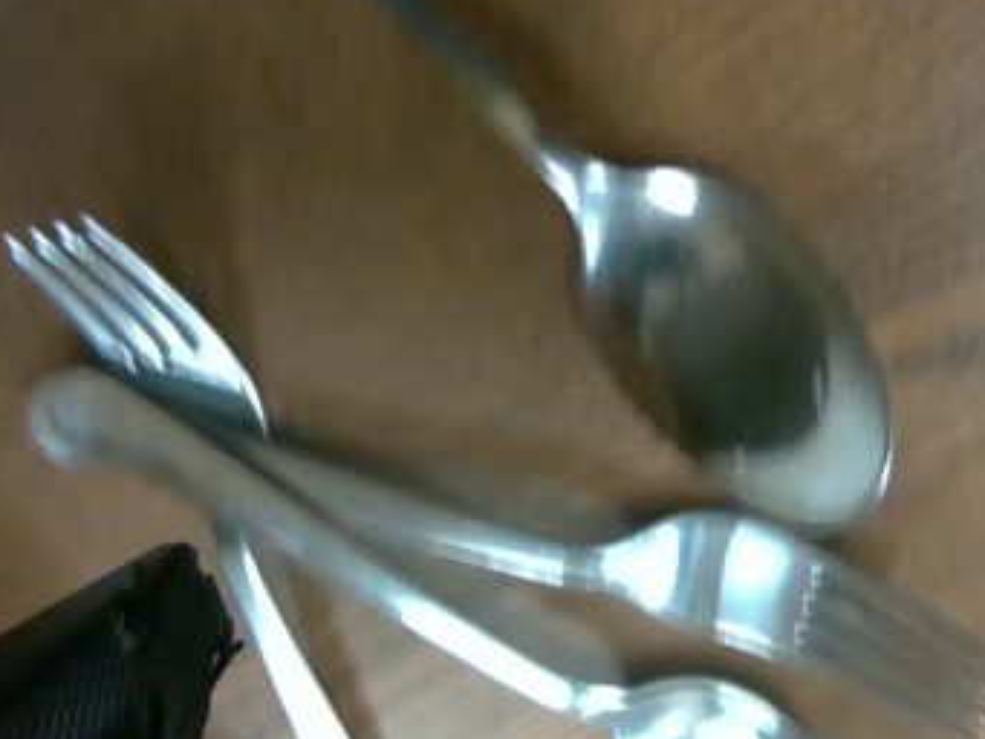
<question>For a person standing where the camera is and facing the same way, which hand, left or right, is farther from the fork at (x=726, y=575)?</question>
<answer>Left</answer>
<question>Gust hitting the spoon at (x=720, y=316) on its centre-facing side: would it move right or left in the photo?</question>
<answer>Right</answer>
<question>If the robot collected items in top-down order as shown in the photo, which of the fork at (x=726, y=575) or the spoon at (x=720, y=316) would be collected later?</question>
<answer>The fork</answer>
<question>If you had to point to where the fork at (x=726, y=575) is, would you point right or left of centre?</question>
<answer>Right</answer>
